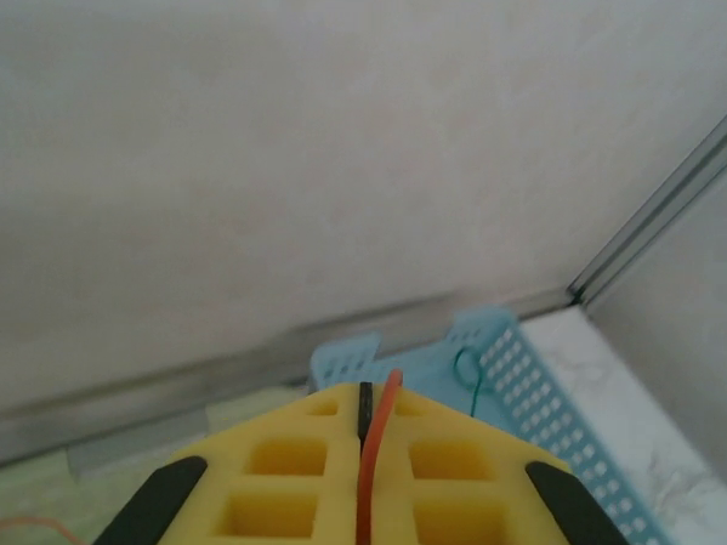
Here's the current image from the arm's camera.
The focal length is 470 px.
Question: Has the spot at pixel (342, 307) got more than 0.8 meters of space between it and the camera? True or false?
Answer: false

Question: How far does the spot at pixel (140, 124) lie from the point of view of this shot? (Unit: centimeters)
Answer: 20.4 centimeters

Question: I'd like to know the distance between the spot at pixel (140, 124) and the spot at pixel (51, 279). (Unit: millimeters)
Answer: 110 millimeters

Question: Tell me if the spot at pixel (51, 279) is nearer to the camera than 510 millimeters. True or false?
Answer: true

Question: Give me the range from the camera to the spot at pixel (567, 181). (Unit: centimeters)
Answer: 42.7 centimeters

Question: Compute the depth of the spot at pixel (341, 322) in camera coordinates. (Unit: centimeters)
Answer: 45.2 centimeters

